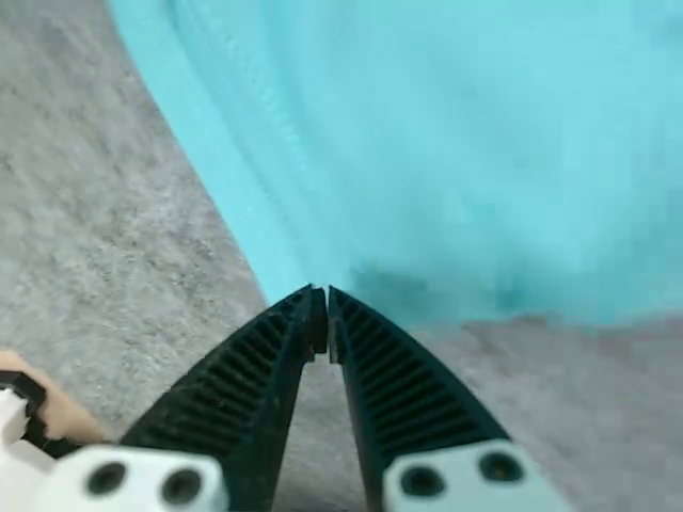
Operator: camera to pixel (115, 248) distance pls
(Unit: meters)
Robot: 0.156 meters.
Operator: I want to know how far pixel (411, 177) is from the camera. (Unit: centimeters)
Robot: 12.5 centimeters.
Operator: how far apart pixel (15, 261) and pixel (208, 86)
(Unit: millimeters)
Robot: 102 millimeters.
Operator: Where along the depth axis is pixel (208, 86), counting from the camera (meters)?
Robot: 0.121 meters.
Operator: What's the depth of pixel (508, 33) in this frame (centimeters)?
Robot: 10.3 centimeters.
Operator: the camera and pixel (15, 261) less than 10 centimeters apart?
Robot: No.
